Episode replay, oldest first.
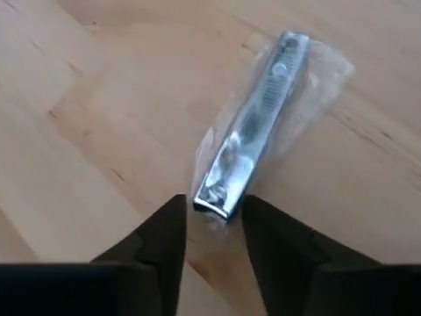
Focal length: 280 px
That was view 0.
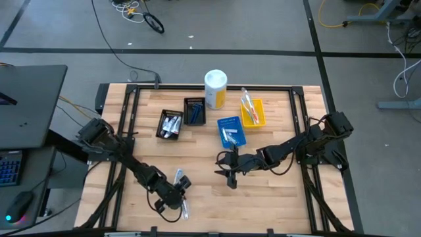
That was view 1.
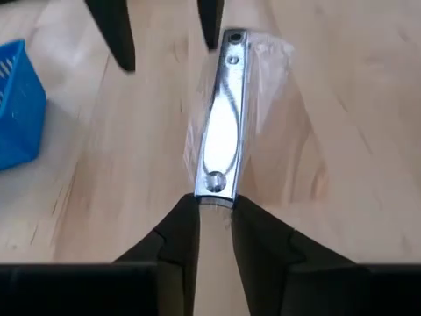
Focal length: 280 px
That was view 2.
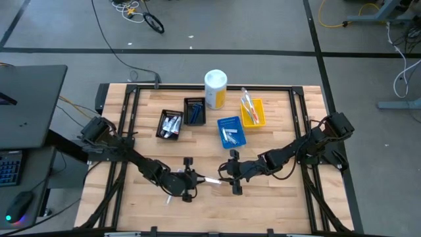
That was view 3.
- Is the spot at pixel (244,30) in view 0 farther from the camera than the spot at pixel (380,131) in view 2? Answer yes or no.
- No
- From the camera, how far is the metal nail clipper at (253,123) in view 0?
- About 112 millimetres
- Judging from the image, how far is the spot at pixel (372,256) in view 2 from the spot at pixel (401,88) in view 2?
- About 132 millimetres
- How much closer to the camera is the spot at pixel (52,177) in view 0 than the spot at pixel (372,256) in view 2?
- 29 millimetres
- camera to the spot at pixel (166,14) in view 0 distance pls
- About 134 millimetres
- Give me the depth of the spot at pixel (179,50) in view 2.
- About 294 millimetres
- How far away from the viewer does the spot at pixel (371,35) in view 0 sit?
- About 120 millimetres
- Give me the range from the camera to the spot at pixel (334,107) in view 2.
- About 217 millimetres
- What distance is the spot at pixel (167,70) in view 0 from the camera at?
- About 128 millimetres
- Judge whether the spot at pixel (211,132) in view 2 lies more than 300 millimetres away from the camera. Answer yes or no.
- No
